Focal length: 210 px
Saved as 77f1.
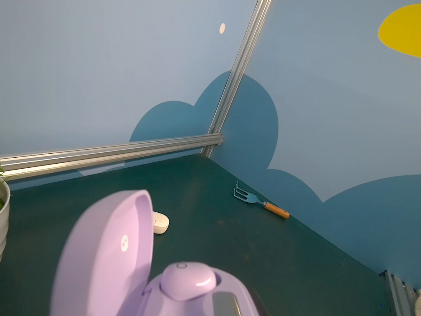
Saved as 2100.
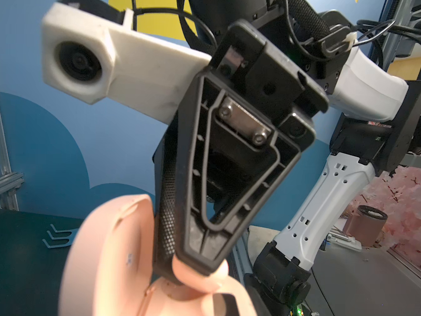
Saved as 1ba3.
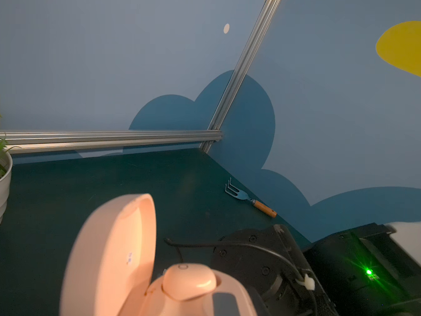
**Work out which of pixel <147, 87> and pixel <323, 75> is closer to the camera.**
pixel <147, 87>

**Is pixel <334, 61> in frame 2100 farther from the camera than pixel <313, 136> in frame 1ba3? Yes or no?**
no

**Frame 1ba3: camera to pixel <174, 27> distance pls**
approx. 546 millimeters

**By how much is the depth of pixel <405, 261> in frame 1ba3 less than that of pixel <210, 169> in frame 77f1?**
613 millimeters

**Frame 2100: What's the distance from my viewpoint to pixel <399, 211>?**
approx. 785 millimeters

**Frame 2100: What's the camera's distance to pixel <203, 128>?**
approx. 101 millimeters

